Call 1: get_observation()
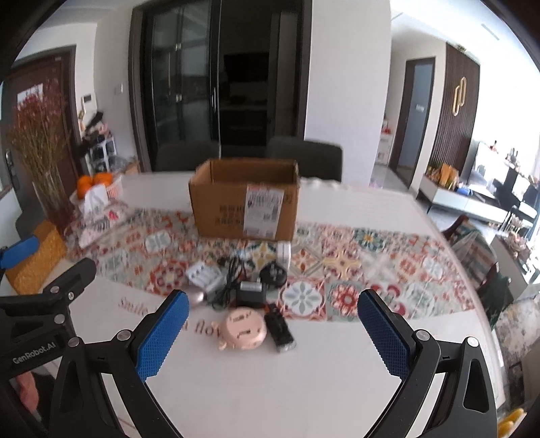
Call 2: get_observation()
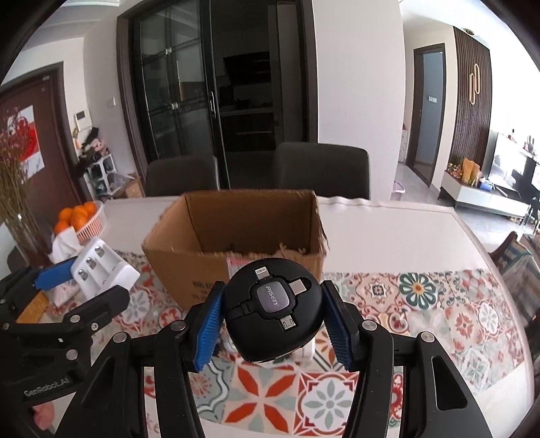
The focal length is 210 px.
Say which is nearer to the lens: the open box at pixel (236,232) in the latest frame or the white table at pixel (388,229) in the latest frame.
The open box

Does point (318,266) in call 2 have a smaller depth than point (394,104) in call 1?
Yes

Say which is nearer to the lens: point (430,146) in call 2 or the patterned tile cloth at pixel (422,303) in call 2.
The patterned tile cloth at pixel (422,303) in call 2

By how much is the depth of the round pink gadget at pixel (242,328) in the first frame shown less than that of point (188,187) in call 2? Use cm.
43.2 cm

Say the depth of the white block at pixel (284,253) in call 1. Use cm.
41.1 cm

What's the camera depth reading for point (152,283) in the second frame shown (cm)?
38.0 cm

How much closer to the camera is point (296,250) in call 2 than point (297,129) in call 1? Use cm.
102.7 cm

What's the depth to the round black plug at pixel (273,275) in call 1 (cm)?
38.9 cm

